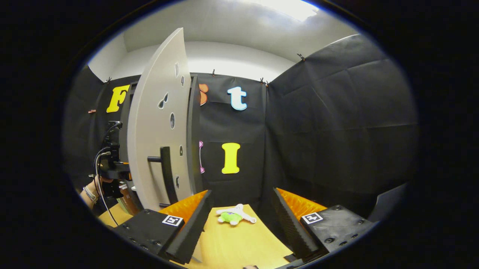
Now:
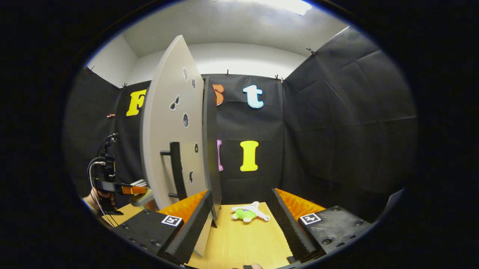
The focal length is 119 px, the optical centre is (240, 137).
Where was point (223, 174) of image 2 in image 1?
[204, 176]
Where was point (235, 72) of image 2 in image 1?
[221, 72]
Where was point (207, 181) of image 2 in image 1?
[191, 183]
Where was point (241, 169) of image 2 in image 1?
[223, 171]
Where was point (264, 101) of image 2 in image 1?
[247, 103]
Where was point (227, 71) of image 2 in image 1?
[213, 71]
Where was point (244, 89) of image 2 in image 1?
[229, 91]
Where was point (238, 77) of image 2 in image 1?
[223, 78]
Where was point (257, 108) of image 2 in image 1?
[240, 110]
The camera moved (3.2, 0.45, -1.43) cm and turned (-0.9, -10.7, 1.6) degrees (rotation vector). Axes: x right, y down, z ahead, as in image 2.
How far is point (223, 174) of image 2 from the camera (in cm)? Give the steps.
Match in image 1: (204, 176)
Lens distortion: too large to triangulate
Depth by eye ≈ 93.9 cm
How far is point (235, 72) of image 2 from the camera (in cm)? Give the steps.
Match in image 1: (221, 72)
Lens distortion: too large to triangulate
Depth by eye ≈ 103.4 cm
